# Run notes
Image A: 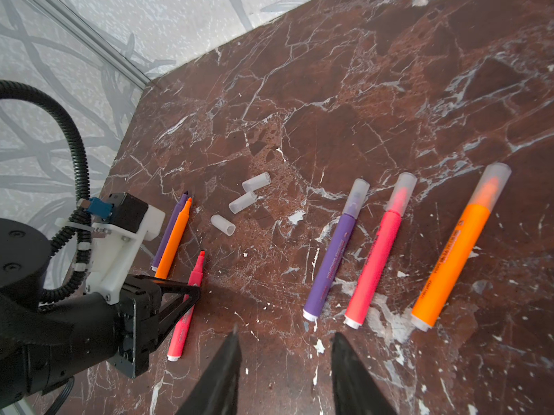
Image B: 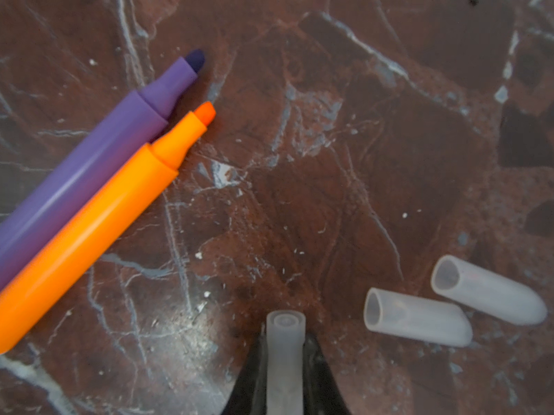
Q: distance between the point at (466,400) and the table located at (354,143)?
Approx. 0.118 meters

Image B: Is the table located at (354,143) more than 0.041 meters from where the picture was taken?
Yes

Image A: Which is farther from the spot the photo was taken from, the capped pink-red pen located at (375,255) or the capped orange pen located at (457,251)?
The capped pink-red pen

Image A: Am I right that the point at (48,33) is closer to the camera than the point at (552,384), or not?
No

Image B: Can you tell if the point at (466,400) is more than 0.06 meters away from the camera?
Yes

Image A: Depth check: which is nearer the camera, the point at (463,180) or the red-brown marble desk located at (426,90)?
The point at (463,180)

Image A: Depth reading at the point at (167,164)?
Approx. 0.460 meters

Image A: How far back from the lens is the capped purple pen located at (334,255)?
Approx. 0.221 meters

